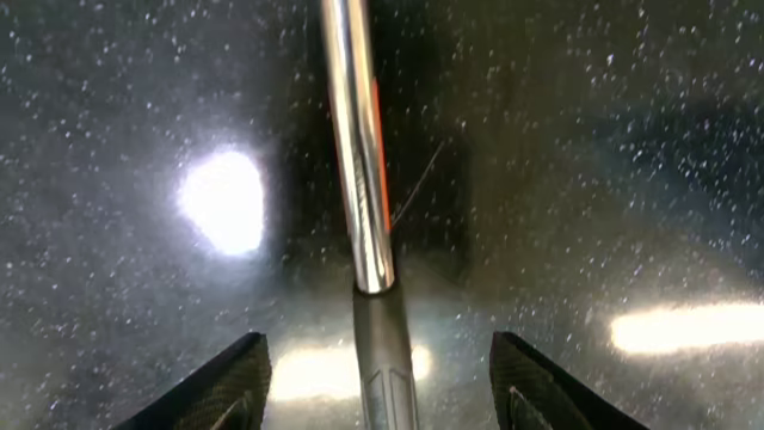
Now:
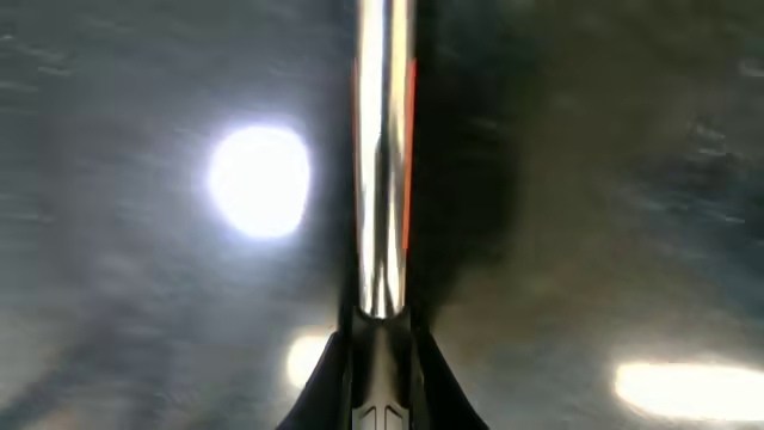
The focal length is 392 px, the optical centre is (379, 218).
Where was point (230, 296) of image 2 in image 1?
[127, 275]
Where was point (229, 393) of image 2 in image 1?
[153, 369]
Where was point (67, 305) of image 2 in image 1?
out of view
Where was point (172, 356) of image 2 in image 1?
[90, 344]
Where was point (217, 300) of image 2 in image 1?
[117, 281]
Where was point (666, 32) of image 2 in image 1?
out of view
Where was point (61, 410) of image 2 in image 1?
out of view
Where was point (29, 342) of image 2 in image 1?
out of view
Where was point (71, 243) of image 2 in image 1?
out of view
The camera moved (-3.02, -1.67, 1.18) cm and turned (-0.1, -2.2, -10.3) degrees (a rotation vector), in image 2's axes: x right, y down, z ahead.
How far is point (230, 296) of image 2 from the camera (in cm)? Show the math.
Match in image 1: (127, 275)
Lens distortion: small
With the camera's turn undone = (127, 275) rotated by (0.1, 2.2, 10.3) degrees = (142, 229)
Disparity in x = 142 - 230 = -88 px
Pixels from centre = 142 - 379 = -237 px
Depth = (focal length * move right - pixels from centre * move ahead) / disparity = (392 * (-3.02) - (-237) * 1.18) / (-88) = (-1183.84 - (-279.66)) / (-88) = -904.18 / (-88) = 10.3 cm
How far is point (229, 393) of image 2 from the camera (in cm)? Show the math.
Match in image 1: (153, 369)
Lens distortion: small
With the camera's turn undone = (153, 369) rotated by (0.1, 2.2, 10.3) degrees = (150, 324)
Disparity in x = 150 - 229 = -79 px
Pixels from centre = 150 - 379 = -229 px
Depth = (focal length * move right - pixels from centre * move ahead) / disparity = (392 * (-3.02) - (-229) * 1.18) / (-79) = (-1183.84 - (-270.22)) / (-79) = -913.62 / (-79) = 11.6 cm
